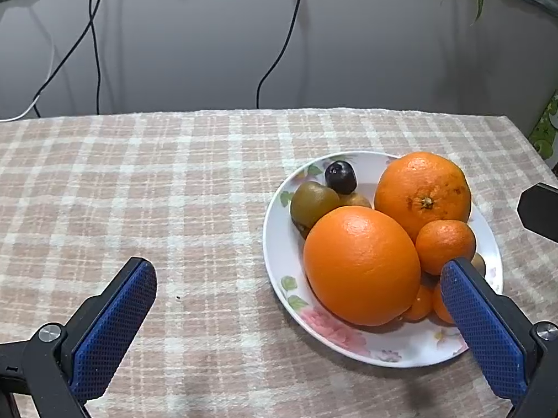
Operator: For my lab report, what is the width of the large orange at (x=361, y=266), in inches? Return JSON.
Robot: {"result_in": 2.4}
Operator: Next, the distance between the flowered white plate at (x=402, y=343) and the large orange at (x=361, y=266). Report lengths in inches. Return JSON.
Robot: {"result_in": 2.4}
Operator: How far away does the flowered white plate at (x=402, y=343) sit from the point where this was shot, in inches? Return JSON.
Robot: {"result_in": 6.8}
